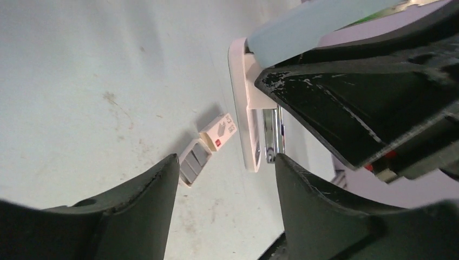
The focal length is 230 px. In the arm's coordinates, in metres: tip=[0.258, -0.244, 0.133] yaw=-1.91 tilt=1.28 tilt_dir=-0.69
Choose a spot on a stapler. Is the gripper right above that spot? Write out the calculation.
Stapler: at (252, 135)
Going straight down, the gripper lands at: (130, 167)
Offset right in the picture: about 0.017 m
Offset up in the picture: about 0.017 m
Picture right, in the arm's axes = (cos(yaw), sin(yaw)) = (cos(-1.91), sin(-1.91)) = (-0.333, -0.943)
Picture up, in the arm's axes = (-sin(yaw), cos(yaw)) = (0.943, -0.333)
Move = offset right * picture right + offset up * picture up = 0.017 * (-0.333, -0.943) + 0.017 * (0.943, -0.333) = (0.010, -0.022) m
New position = tip + move = (0.258, -0.244) + (0.010, -0.022) = (0.268, -0.266) m
Distance to move = sqrt(0.010^2 + (-0.022)^2) = 0.024 m
Lined up (within 0.02 m)? 0.024 >= 0.02, so no
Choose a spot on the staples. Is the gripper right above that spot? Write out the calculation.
Staples: at (216, 133)
Going straight down, the gripper lands at: (130, 167)
Offset right in the picture: about 0.105 m
Offset up in the picture: about 0.050 m
Picture right, in the arm's axes = (cos(yaw), sin(yaw)) = (cos(-1.91), sin(-1.91)) = (-0.333, -0.943)
Picture up, in the arm's axes = (-sin(yaw), cos(yaw)) = (0.943, -0.333)
Move = offset right * picture right + offset up * picture up = 0.105 * (-0.333, -0.943) + 0.050 * (0.943, -0.333) = (0.012, -0.116) m
New position = tip + move = (0.258, -0.244) + (0.012, -0.116) = (0.270, -0.360) m
Distance to move = sqrt(0.012^2 + (-0.116)^2) = 0.117 m
Lined up (within 0.02 m)? 0.117 >= 0.02, so no
